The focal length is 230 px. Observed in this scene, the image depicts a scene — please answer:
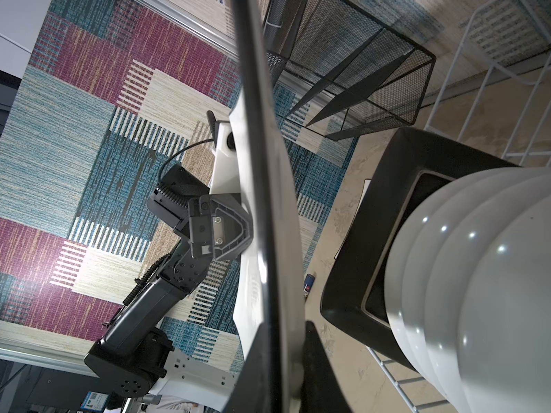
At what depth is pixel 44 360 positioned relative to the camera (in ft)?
2.381

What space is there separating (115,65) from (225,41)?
0.317m

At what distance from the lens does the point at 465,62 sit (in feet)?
1.333

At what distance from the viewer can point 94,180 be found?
70.5 cm

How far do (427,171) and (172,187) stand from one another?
0.300 metres

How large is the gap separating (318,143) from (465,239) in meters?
0.700

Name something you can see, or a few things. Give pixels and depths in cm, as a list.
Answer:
- black square plate (363, 232): 22.0 cm

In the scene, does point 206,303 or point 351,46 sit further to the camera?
point 206,303

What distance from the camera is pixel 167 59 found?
2.301 feet

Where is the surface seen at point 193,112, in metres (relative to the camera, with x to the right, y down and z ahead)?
(-0.254, -0.276, 0.734)

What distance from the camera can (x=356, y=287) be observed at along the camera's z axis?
0.221 m

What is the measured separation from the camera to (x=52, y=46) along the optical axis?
2.119ft

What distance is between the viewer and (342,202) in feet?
2.358

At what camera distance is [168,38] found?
69.4 centimetres

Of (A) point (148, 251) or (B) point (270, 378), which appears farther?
(A) point (148, 251)

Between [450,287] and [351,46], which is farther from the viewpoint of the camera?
[351,46]

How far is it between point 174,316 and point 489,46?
1009mm

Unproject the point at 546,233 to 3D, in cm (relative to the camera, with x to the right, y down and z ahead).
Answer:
(15.1, 1.4, 12.2)
